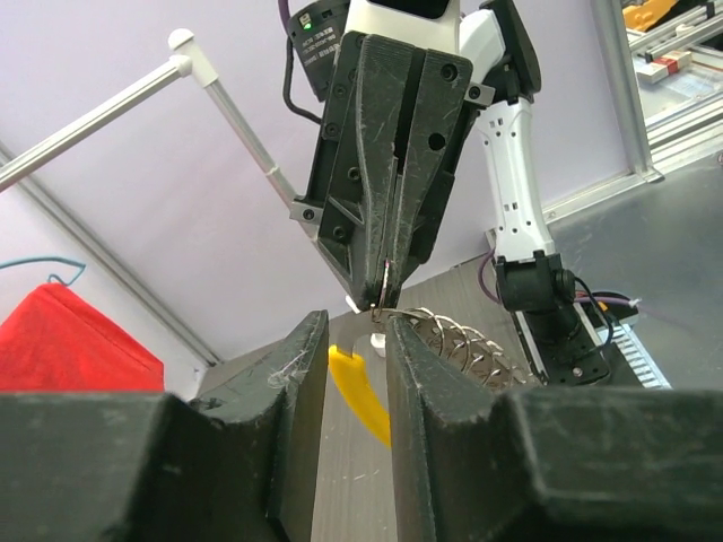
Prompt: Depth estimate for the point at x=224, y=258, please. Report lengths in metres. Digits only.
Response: 0.929

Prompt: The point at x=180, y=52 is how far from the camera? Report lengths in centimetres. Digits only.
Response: 49.5

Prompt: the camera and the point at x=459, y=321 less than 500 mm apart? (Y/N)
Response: N.

